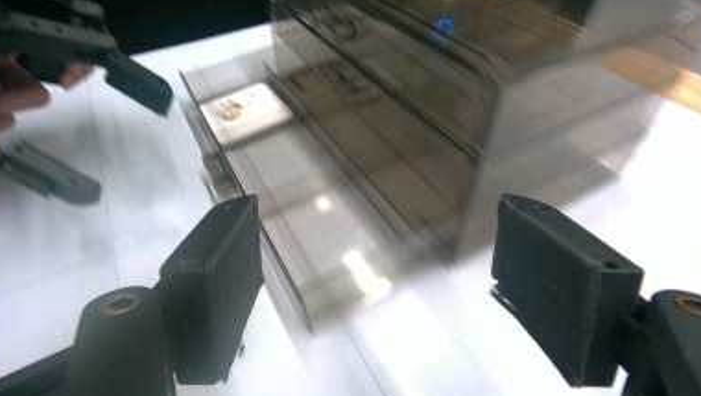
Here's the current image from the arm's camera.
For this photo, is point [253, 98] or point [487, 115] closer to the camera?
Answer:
Point [487, 115] is nearer the lens.
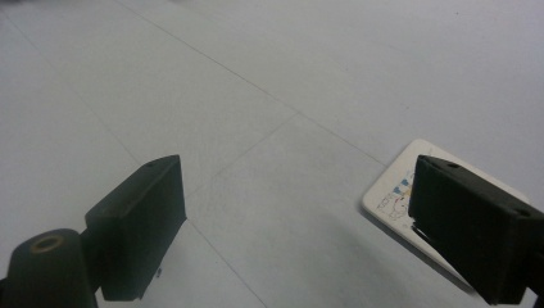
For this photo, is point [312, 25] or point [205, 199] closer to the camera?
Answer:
Point [205, 199] is nearer the lens.
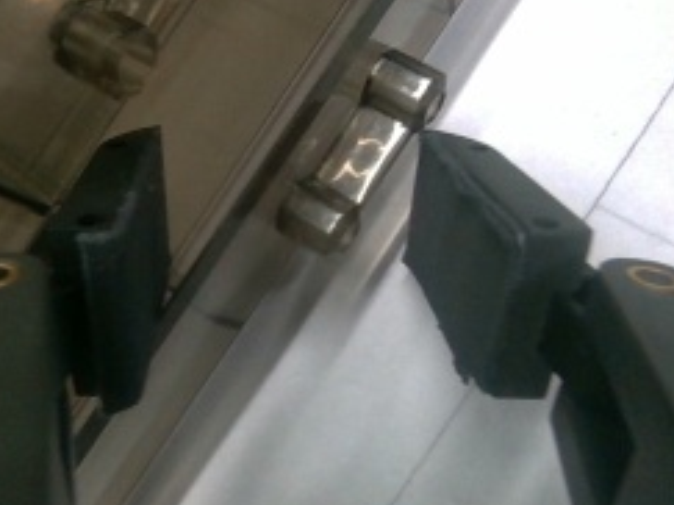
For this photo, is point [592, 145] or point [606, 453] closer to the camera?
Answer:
Point [606, 453] is nearer the lens.
